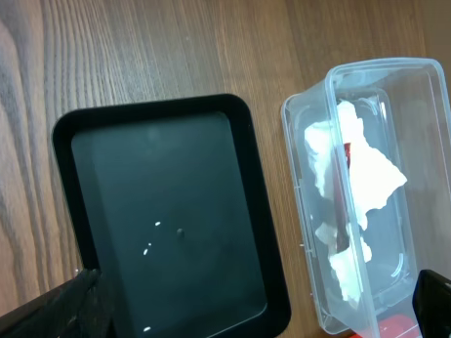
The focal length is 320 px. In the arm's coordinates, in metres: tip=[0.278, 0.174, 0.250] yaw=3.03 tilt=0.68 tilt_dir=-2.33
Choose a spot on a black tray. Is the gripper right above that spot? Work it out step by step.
Black tray: at (159, 160)
Spot straight below the gripper: (149, 221)
Error right in the image ≈ 0.009 m
Error up in the image ≈ 0.064 m
Image right, in the arm's axes = (cos(yaw), sin(yaw)) = (cos(3.03), sin(3.03)) = (-0.994, 0.111)
Image up, in the arm's axes = (-sin(yaw), cos(yaw)) = (-0.111, -0.994)
Move = error right * image right + error up * image up = 0.009 * (-0.994, 0.111) + 0.064 * (-0.111, -0.994) = (-0.016, -0.063) m
New position = tip + move = (0.278, 0.174) + (-0.016, -0.063) = (0.262, 0.111) m
Distance to move = sqrt((-0.016)^2 + (-0.063)^2) = 0.065 m
Lined up (within 0.02 m)? 0.065 >= 0.02, so no
